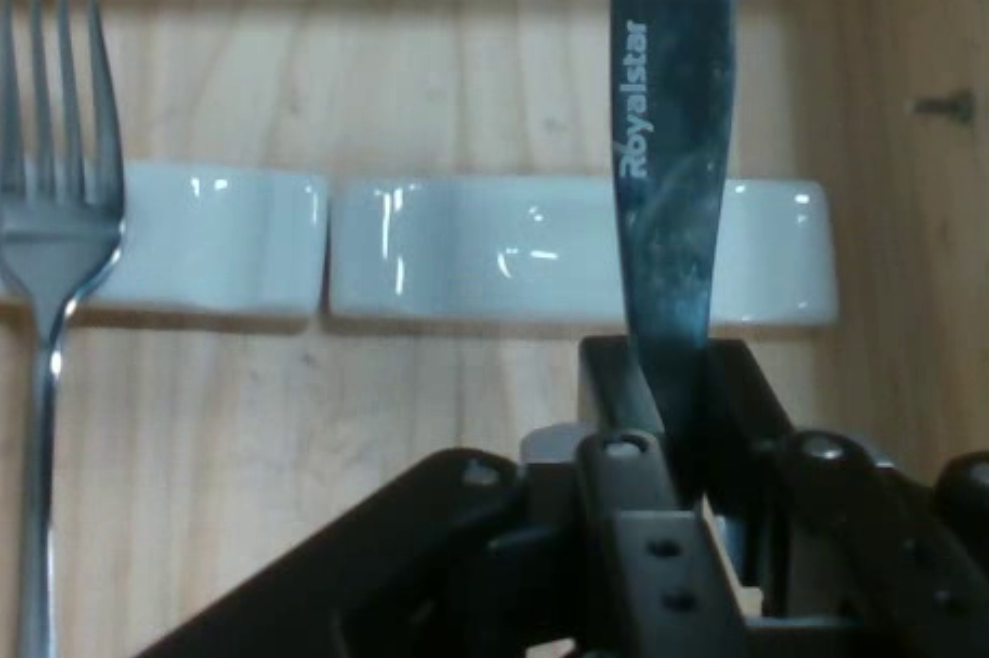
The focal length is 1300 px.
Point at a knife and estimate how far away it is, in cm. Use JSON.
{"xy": [663, 68], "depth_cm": 17.4}
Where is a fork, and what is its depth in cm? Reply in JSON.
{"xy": [57, 219], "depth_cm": 29.0}
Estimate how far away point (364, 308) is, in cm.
29.3
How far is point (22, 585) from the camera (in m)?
0.28
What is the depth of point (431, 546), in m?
0.12
